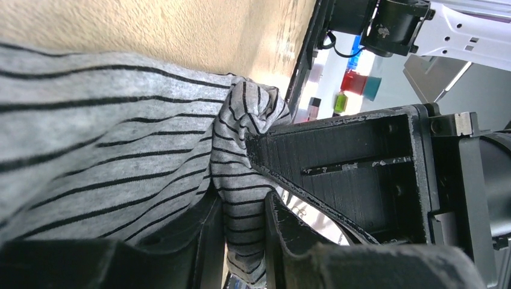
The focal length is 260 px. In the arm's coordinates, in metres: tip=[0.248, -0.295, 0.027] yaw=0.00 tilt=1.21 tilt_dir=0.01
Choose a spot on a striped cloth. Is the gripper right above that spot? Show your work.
Striped cloth: pixel (125, 126)
Spot straight below the gripper: (246, 188)
Gap right in the picture ≈ -0.042 m
Gap up in the picture ≈ 0.080 m
Picture right, in the arm's axes = (cos(yaw), sin(yaw)) = (cos(0.00), sin(0.00)) = (1.000, 0.000)
Picture up, in the arm's axes = (-sin(yaw), cos(yaw)) = (0.000, 1.000)
Move = gap right · picture right + gap up · picture up = -0.042 · (1.000, 0.000) + 0.080 · (0.000, 1.000) = (-0.042, 0.080) m
New position = tip + move = (0.248, -0.295) + (-0.042, 0.080) = (0.206, -0.215) m
Length of the move = √((-0.042)² + 0.080²) = 0.090 m
Lined up (within 0.02 m)? 0.090 ≥ 0.02, so no
